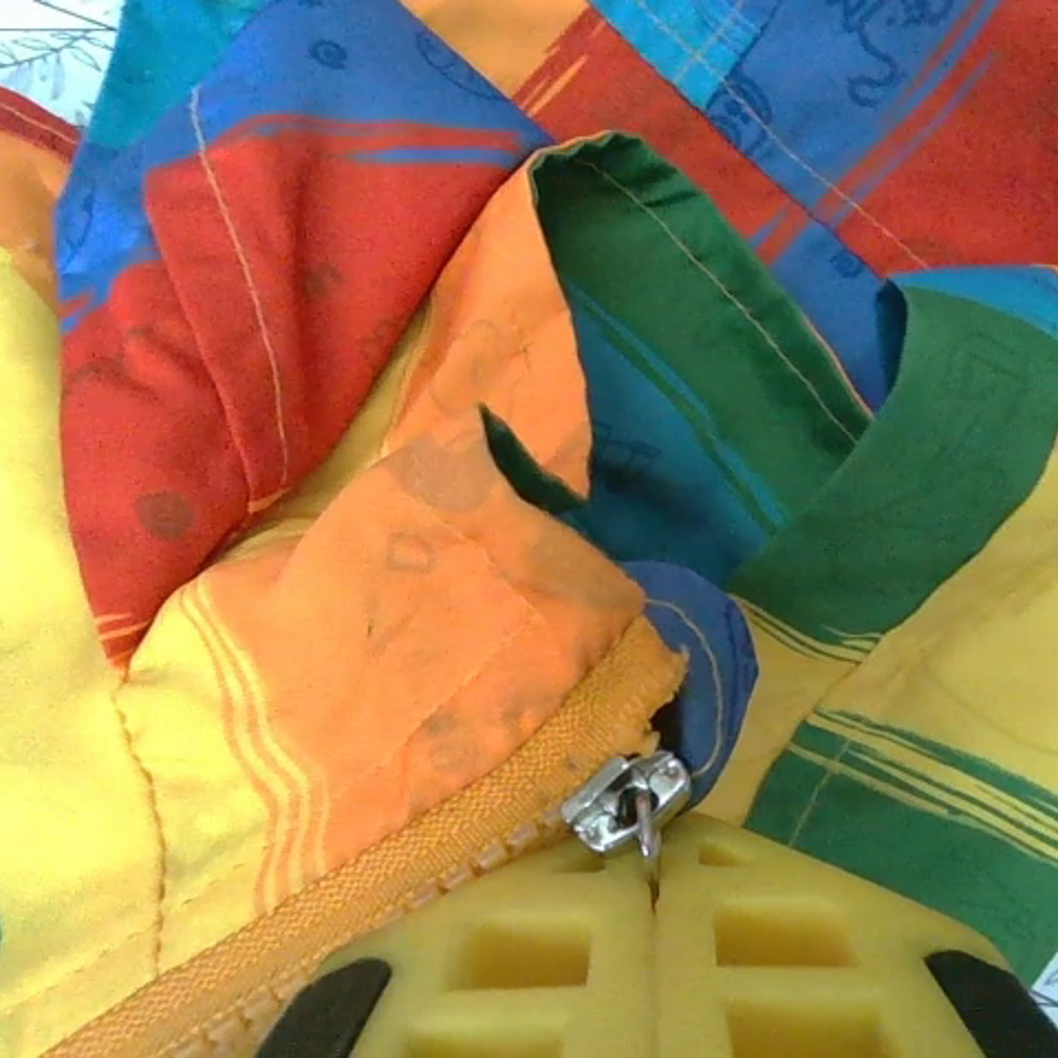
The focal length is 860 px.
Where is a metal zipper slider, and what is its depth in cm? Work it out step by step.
Position in the image: (622, 810)
Edge pixels: (607, 854), (679, 761)
Span in pixels = sqrt((679 - 607)**2 + (854 - 761)**2) = 118 px
Real span ~ 1.1 cm
Depth = focal length * real span / span in pixels = 860 * 1.1 / 118 = 8.0 cm
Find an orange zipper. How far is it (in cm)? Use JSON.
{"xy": [563, 754], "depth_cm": 8.2}
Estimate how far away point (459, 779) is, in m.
0.08
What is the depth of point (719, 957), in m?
0.06
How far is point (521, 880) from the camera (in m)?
0.07
